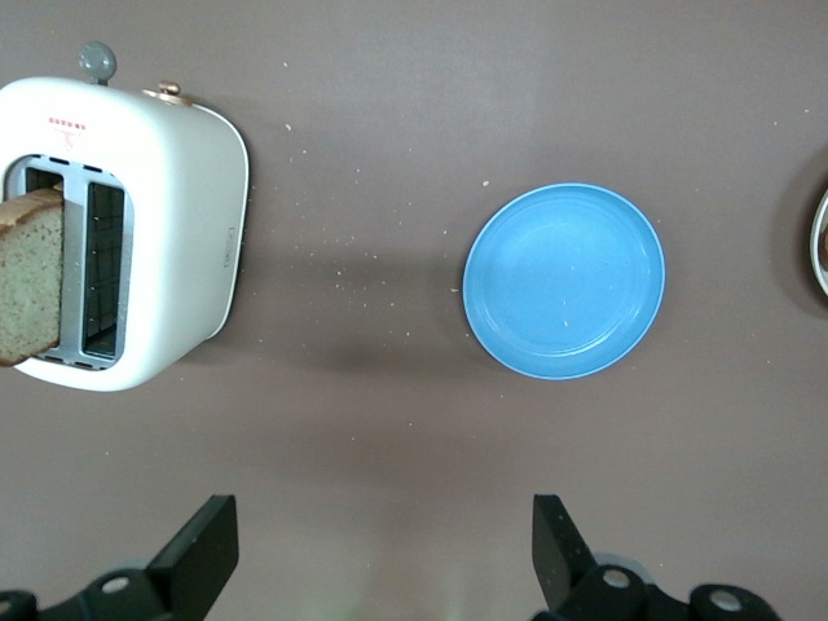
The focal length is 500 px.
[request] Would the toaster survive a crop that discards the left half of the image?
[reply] no
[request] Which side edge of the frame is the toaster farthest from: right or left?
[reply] right
